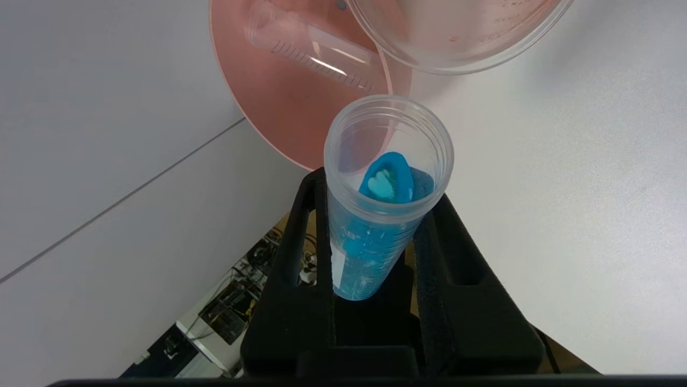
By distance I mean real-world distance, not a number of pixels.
(1) How far is it from the spot at pixel <114, 246> over to the spot at pixel <243, 289>? No need to be exact.
Solution: about 2600 mm
(2) Please verify whether the lens is less than 6000 mm from the spot at pixel <227, 298>. Write 1 for yes and 0 for no.
Solution: 1
(3) Can you tell me whether the spot at pixel <521, 99> or the spot at pixel <114, 246> is closer to the camera?
Solution: the spot at pixel <521, 99>
(4) I want to know how far the spot at pixel <243, 289> is from the camera. No need to be exact.
Solution: about 2808 mm
(5) Which one is closer to the lens, the spot at pixel <49, 92> or the spot at pixel <258, 174>, in this image?
Solution: the spot at pixel <49, 92>
(6) Estimate the camera's range to the spot at pixel <612, 227>. No need to be exact.
Solution: about 239 mm
